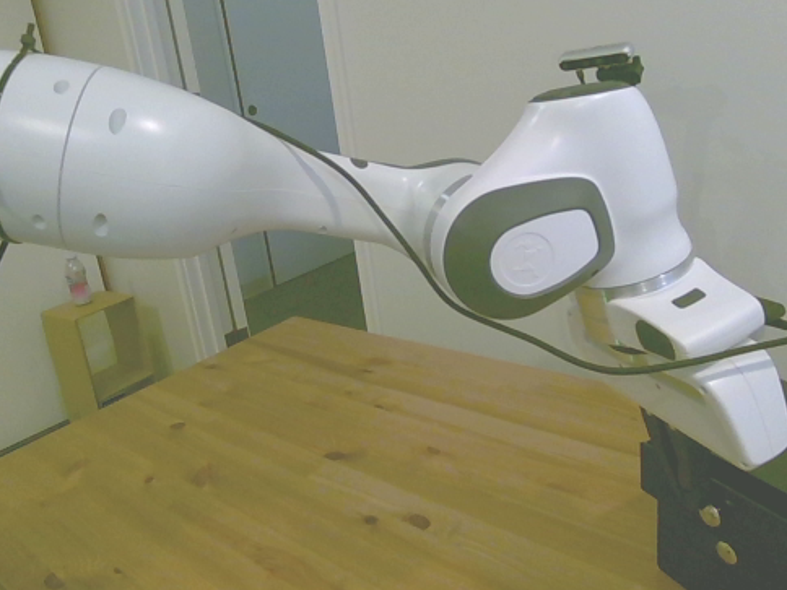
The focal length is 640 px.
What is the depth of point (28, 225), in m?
0.337
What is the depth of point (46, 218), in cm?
33.4
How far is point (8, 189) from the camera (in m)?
0.323
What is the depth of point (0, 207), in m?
0.329
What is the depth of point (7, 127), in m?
0.317
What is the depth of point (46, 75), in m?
0.332
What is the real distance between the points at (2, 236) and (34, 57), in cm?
9.8
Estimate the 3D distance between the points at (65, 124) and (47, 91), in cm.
2.1
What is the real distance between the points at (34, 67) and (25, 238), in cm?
9.1
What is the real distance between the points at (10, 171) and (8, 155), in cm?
0.8
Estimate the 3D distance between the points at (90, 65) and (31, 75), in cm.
3.2
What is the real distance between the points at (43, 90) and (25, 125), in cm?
2.2
